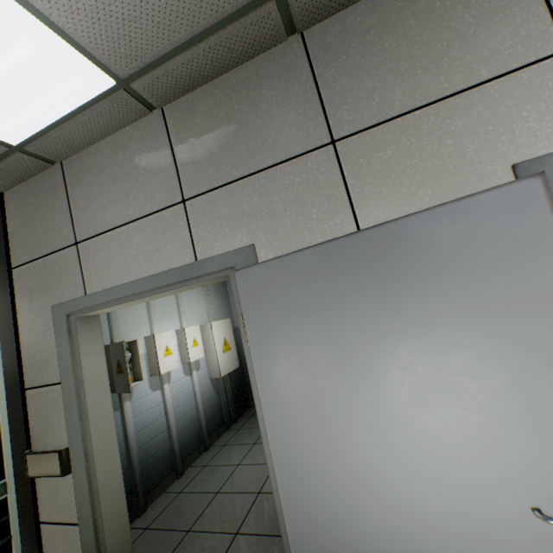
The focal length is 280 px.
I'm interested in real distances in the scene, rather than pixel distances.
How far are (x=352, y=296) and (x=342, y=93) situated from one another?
1.10 m

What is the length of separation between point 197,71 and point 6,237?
84.5 inches

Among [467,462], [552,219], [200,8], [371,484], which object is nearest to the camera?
[552,219]

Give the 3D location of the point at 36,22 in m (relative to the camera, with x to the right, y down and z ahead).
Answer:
(-1.08, -1.15, 1.25)

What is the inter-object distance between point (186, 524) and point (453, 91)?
388cm

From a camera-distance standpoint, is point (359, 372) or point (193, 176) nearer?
point (359, 372)

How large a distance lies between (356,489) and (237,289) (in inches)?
44.1

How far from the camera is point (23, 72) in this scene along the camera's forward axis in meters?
1.45

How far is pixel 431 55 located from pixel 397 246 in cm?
101

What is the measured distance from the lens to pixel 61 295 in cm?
213

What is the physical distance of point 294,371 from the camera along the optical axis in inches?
53.7

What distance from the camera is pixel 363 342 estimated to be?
3.94ft

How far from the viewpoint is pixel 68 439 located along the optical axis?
2004 mm

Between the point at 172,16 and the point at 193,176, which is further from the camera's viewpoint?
the point at 193,176

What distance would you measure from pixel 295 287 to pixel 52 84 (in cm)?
177

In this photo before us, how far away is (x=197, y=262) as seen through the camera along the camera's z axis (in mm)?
1702

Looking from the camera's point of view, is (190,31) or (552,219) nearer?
(552,219)

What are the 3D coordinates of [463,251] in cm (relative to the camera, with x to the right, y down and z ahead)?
(69, -9, 103)

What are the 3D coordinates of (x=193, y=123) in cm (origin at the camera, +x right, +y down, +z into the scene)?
(-53, -99, 179)

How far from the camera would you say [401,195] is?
1367mm

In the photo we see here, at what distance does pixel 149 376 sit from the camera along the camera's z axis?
3.47m

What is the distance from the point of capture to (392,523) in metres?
1.15

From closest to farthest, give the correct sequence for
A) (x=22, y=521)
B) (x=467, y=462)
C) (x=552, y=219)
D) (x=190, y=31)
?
(x=552, y=219) → (x=467, y=462) → (x=190, y=31) → (x=22, y=521)
